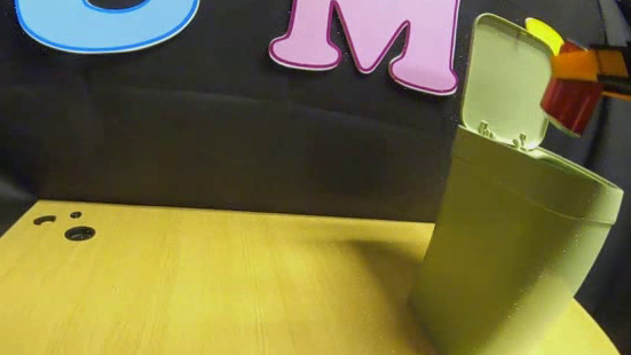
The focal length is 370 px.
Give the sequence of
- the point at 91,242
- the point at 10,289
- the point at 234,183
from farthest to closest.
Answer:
1. the point at 234,183
2. the point at 91,242
3. the point at 10,289

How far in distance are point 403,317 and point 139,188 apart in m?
0.508

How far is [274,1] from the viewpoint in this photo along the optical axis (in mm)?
514

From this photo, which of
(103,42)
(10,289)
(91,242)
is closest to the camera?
(10,289)

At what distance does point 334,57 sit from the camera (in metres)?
0.580

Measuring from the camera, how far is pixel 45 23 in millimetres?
398

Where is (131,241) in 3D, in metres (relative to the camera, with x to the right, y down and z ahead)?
(-0.299, 0.117, 0.535)

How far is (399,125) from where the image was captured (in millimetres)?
663

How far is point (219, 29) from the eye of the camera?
1.666ft

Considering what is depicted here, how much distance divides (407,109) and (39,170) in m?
0.676

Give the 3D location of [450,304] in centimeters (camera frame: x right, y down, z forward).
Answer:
(18.7, 16.4, 42.7)

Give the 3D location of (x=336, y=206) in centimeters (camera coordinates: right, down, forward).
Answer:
(4.2, 6.3, 73.1)

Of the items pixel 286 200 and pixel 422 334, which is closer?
pixel 422 334

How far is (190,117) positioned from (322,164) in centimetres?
25.1

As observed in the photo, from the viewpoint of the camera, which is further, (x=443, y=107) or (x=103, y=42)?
(x=443, y=107)

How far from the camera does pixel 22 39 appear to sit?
15.65 inches

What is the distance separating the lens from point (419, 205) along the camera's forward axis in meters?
0.749

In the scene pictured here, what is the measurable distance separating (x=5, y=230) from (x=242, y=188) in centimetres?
48.8

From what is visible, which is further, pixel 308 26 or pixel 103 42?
pixel 308 26

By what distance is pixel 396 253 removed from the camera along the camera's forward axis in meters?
0.694

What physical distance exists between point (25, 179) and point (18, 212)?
0.089 meters

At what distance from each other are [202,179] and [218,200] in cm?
6.1

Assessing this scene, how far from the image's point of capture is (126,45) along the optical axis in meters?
0.464
